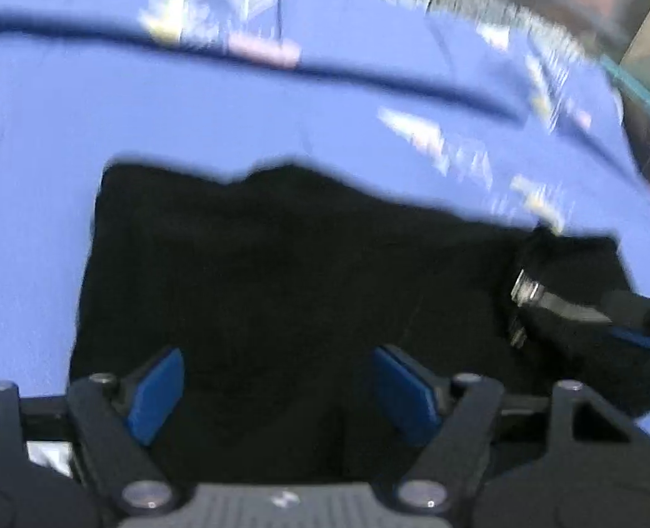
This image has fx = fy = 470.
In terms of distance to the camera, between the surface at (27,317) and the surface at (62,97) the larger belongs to the surface at (62,97).
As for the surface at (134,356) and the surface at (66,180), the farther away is the surface at (66,180).
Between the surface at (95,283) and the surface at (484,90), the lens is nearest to the surface at (95,283).
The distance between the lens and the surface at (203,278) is 23.8 centimetres.
